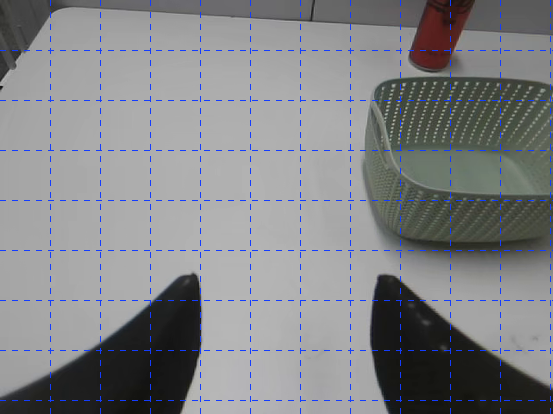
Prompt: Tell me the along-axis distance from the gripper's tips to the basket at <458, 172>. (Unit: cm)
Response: 34.3

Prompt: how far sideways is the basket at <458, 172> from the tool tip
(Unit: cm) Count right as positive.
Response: 19.1

